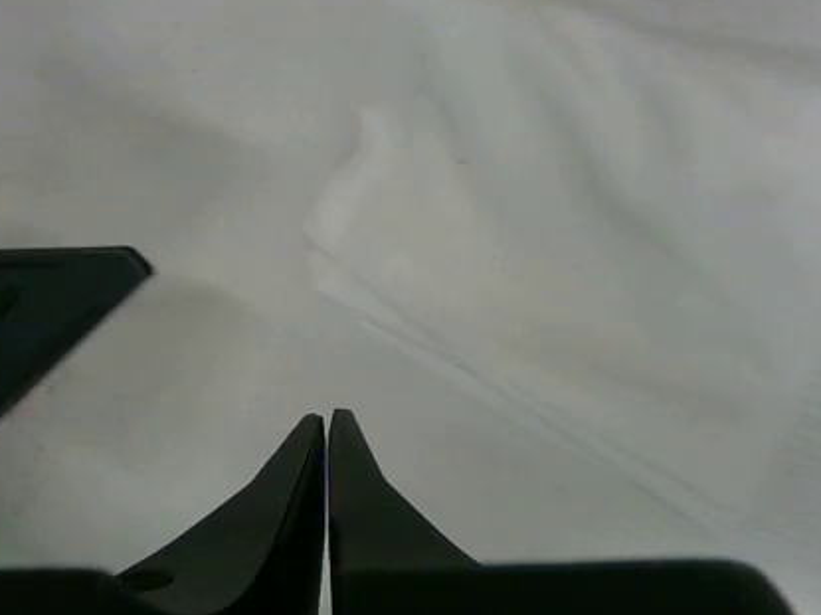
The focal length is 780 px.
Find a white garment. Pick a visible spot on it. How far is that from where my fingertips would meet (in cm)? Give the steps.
Where the fingertips would meet: at (327, 430), depth ≈ 14.9 cm
White garment: at (602, 214), depth ≈ 25.0 cm
Forward = object depth - fingertip depth = 25.0 - 14.9 = 10.1 cm
Right of the fingertips ≈ 8.5 cm
Down from the fingertips ≈ -5.6 cm
Distance = sqrt(forward^2 + right^2 + down^2) = sqrt(10.1^2 + 8.5^2 + (-5.6)^2) = 14.3 cm
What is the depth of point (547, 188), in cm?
26.0
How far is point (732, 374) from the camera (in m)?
0.231
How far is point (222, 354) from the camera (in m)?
0.337
